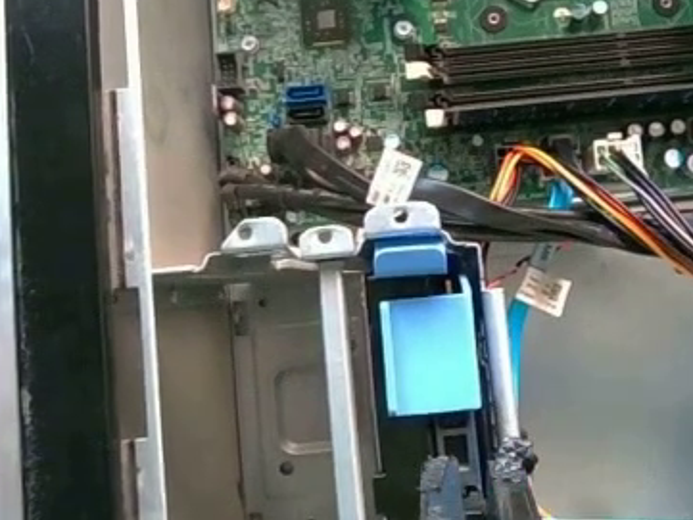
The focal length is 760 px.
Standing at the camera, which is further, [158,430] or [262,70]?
[262,70]

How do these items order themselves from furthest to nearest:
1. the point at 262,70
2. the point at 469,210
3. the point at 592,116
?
the point at 262,70 → the point at 592,116 → the point at 469,210

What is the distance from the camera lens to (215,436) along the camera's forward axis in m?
0.295

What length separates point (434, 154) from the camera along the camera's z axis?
0.314m

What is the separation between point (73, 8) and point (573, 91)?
0.203 m

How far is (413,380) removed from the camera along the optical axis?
0.569 feet

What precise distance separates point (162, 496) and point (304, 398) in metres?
0.164

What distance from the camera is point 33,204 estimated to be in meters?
0.166

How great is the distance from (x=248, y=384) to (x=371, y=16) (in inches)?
6.51

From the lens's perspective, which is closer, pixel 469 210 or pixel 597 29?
pixel 469 210

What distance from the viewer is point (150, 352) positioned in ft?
0.560

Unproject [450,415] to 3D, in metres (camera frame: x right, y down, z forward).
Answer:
(0.024, 0.036, 0.176)

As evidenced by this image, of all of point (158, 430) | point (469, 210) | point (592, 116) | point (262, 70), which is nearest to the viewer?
point (158, 430)

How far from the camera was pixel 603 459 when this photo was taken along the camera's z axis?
1.057 feet

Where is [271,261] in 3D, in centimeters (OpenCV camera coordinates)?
(-1.8, 0.0, 19.2)

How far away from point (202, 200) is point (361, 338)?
0.466 ft

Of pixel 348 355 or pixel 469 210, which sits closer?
pixel 348 355

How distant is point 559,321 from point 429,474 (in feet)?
0.591

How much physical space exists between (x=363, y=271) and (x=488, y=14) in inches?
7.07

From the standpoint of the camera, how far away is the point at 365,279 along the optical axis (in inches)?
7.05

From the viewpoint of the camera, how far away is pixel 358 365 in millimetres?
178

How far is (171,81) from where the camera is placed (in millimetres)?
276

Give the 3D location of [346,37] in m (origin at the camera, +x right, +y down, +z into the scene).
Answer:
(0.000, -0.095, 0.318)
